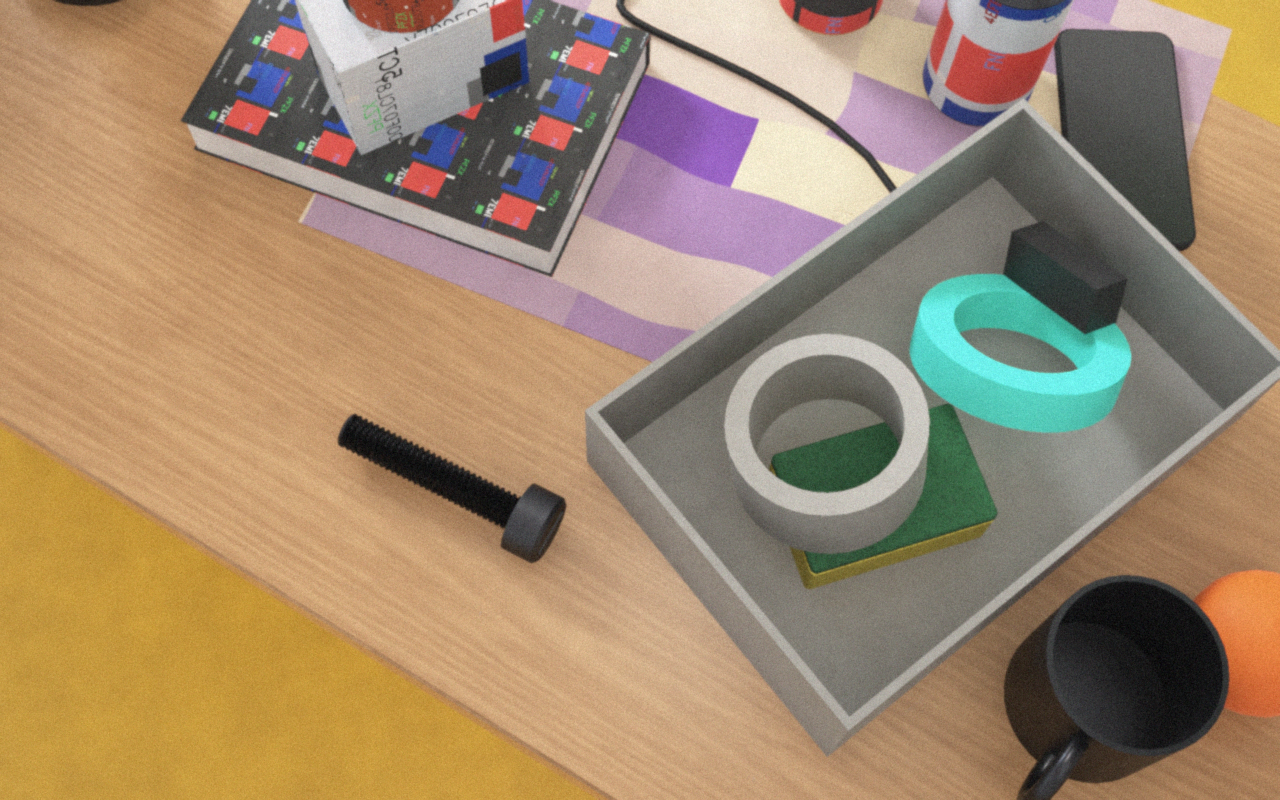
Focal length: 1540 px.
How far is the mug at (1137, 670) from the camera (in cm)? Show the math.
Physical size ≈ 11.1 cm
Edge pixels: (1006, 709), (1223, 646)
Size in pixels = √((1223 - 1006)² + (709 - 646)²) = 226 px
Distance = focal length × physical size / size in pixels = 1540 × 11.1 / 226 = 75.6 cm
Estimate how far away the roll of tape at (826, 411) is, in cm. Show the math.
Physical size ≈ 11.0 cm
Edge pixels: (826, 334), (826, 553)
Size in pixels = 553 - 334 = 219 px
Distance = focal length × physical size / size in pixels = 1540 × 11.0 / 219 = 77.4 cm
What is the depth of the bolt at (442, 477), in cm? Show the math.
Physical size ≈ 12.7 cm
Edge pixels: (342, 428), (555, 534)
Size in pixels = √((555 - 342)² + (534 - 428)²) = 238 px
Distance = focal length × physical size / size in pixels = 1540 × 12.7 / 238 = 82.2 cm
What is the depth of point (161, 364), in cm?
85.2
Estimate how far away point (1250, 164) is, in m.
0.91
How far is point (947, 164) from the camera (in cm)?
82.5
